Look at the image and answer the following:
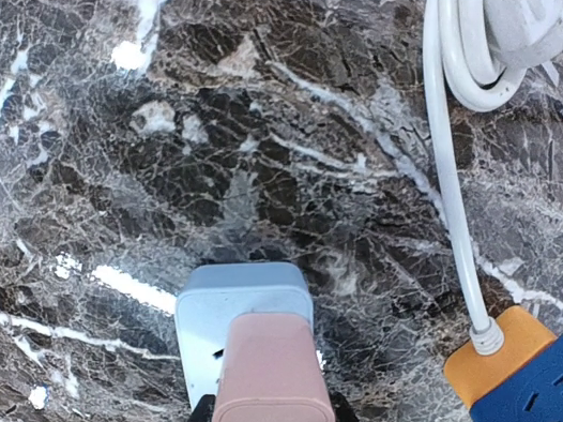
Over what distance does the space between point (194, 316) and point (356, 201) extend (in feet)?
0.23

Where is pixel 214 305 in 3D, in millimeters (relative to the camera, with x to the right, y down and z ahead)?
(-21, 29, 109)

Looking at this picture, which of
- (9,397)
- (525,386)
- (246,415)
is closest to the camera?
(246,415)

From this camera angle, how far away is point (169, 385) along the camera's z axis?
0.481ft

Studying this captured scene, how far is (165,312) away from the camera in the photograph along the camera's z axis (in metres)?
0.14

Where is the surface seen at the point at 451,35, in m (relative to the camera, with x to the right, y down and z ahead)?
(0.051, -0.053, 0.094)

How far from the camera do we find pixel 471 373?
13.0 centimetres

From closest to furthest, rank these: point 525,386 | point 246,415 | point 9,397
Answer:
point 246,415 < point 525,386 < point 9,397

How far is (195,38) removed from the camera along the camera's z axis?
0.381 ft

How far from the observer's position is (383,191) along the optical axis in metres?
0.13

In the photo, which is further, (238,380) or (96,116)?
(96,116)

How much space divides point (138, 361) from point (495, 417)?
148 mm

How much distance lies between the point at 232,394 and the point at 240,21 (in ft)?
0.37

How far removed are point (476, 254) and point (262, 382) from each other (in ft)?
0.35

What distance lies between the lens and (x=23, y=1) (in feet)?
0.35

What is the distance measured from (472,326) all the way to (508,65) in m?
0.10

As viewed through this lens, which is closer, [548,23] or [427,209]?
[548,23]

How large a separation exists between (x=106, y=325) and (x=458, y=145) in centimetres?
16.0

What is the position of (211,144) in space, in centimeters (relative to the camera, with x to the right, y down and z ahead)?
(-2.4, -2.3, 12.5)

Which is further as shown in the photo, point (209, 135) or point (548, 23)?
point (209, 135)

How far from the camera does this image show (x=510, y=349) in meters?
0.12

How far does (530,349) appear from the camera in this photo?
0.383 ft

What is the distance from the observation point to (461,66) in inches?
3.91
